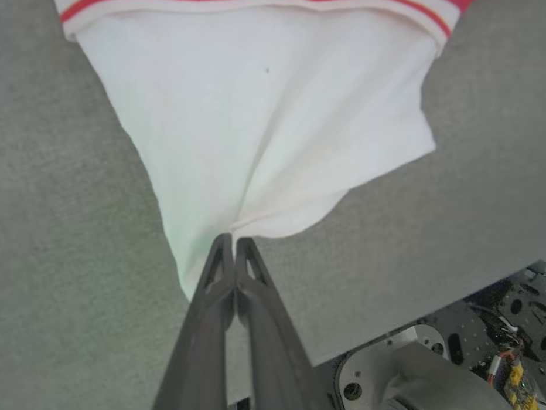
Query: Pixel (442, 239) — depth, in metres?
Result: 0.184
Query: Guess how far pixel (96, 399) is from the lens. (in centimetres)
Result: 13.9
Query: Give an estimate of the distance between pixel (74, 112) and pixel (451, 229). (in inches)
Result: 8.4
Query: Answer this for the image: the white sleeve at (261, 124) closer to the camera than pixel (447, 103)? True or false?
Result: True
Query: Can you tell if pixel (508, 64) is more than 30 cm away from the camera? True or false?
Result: False
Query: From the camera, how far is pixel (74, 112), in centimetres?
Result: 11.4
